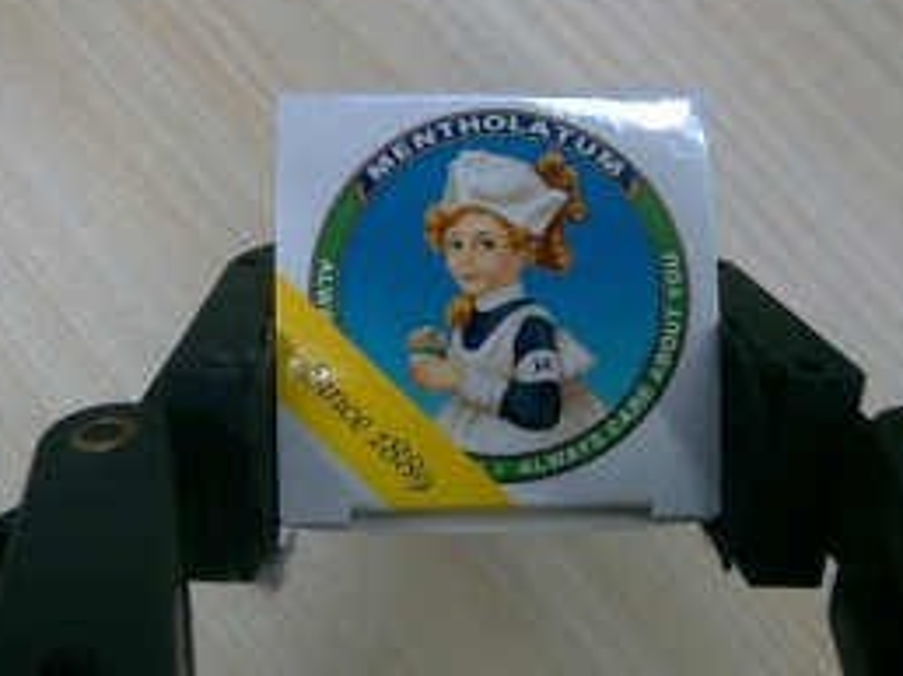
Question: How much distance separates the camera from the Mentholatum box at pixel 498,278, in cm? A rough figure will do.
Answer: 8 cm

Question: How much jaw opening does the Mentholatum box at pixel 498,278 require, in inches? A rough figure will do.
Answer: 2 in

